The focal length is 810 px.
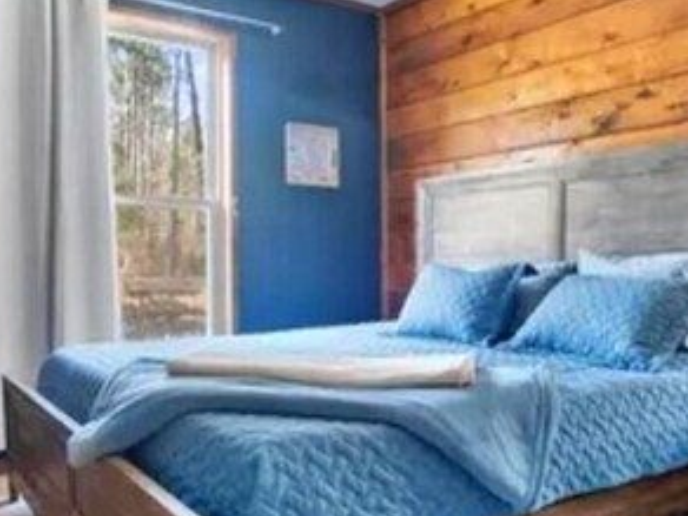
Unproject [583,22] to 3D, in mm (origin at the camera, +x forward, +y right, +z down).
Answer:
(3618, 1091, -1074)

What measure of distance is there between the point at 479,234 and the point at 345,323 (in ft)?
3.61

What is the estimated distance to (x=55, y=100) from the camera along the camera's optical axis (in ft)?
12.2

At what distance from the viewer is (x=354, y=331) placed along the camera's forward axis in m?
3.67

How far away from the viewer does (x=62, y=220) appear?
368 cm

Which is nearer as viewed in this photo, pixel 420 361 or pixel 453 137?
pixel 420 361

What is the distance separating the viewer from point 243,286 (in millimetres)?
4441

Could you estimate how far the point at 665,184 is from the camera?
127 inches

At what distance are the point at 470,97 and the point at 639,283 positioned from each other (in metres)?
1.86

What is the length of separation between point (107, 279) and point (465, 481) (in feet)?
7.74

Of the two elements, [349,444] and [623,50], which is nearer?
[349,444]

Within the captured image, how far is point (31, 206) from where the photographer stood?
368 cm

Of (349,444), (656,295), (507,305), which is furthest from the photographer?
(507,305)

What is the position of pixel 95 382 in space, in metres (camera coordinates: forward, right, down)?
(2.52, -0.75, 0.38)

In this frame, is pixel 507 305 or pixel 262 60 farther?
pixel 262 60

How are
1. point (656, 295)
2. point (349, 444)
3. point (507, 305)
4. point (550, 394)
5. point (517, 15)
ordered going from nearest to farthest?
point (349, 444), point (550, 394), point (656, 295), point (507, 305), point (517, 15)

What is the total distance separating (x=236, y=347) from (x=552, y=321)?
1.15 metres

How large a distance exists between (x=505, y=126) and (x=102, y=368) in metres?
2.38

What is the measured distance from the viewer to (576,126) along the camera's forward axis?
367cm

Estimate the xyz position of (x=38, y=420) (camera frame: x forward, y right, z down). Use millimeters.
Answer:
(2682, -974, 519)

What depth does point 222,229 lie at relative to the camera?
4409 mm

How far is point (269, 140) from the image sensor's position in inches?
178

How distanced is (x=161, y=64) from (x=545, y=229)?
7.05 ft
